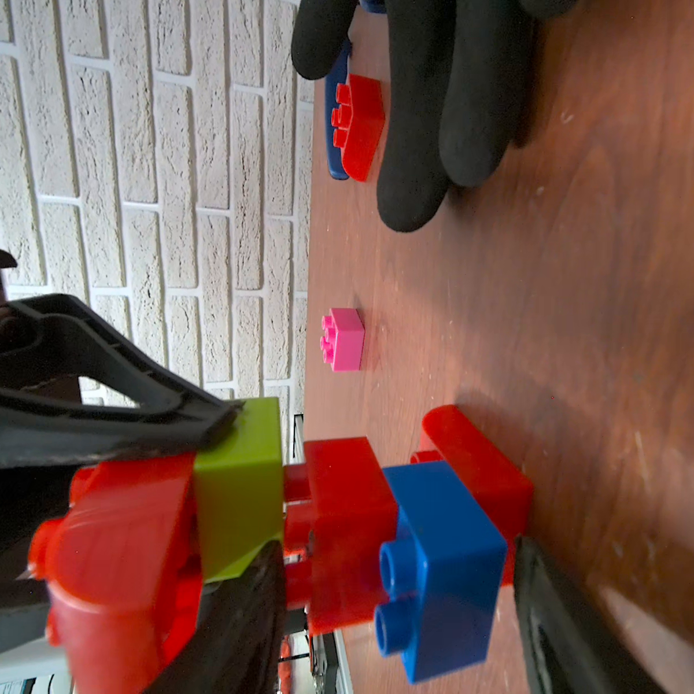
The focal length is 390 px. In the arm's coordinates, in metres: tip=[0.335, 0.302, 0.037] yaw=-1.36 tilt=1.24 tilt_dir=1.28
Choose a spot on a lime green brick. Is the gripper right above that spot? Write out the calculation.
Lime green brick: at (237, 471)
Spot straight below the gripper: (407, 563)
Error right in the image ≈ -0.014 m
Error up in the image ≈ 0.021 m
Image right, in the arm's axes = (cos(yaw), sin(yaw)) = (cos(-1.36), sin(-1.36)) = (0.209, -0.978)
Image up, in the arm's axes = (-sin(yaw), cos(yaw)) = (0.978, 0.209)
Move = error right · image right + error up · image up = -0.014 · (0.209, -0.978) + 0.021 · (0.978, 0.209) = (0.018, 0.018) m
Goal = tip + move = (0.335, 0.302) + (0.018, 0.018) = (0.353, 0.320) m
Distance to move = √(0.018² + 0.018²) = 0.025 m
Lined up (within 0.02 m)? 0.025 ≥ 0.02, so no
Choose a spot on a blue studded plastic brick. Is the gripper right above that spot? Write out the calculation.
Blue studded plastic brick: at (442, 565)
Spot straight below the gripper: (407, 563)
Error right in the image ≈ 0.018 m
Error up in the image ≈ 0.009 m
Image right, in the arm's axes = (cos(yaw), sin(yaw)) = (cos(-1.36), sin(-1.36)) = (0.209, -0.978)
Image up, in the arm's axes = (-sin(yaw), cos(yaw)) = (0.978, 0.209)
Move = error right · image right + error up · image up = 0.018 · (0.209, -0.978) + 0.009 · (0.978, 0.209) = (0.013, -0.016) m
Goal = tip + move = (0.335, 0.302) + (0.013, -0.016) = (0.348, 0.286) m
Distance to move = √(0.013² + (-0.016)²) = 0.021 m
Lined up (within 0.02 m)? 0.021 ≥ 0.02, so no
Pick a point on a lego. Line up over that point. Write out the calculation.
Lego: at (341, 340)
Spot straight below the gripper: (407, 563)
Error right in the image ≈ -0.162 m
Error up in the image ≈ 0.052 m
Image right, in the arm's axes = (cos(yaw), sin(yaw)) = (cos(-1.36), sin(-1.36)) = (0.209, -0.978)
Image up, in the arm's axes = (-sin(yaw), cos(yaw)) = (0.978, 0.209)
Move = error right · image right + error up · image up = -0.162 · (0.209, -0.978) + 0.052 · (0.978, 0.209) = (0.017, 0.169) m
Goal = tip + move = (0.335, 0.302) + (0.017, 0.169) = (0.352, 0.471) m
Distance to move = √(0.017² + 0.169²) = 0.170 m
Lined up before the move (within 0.02 m)? 0.170 ≥ 0.02, so no
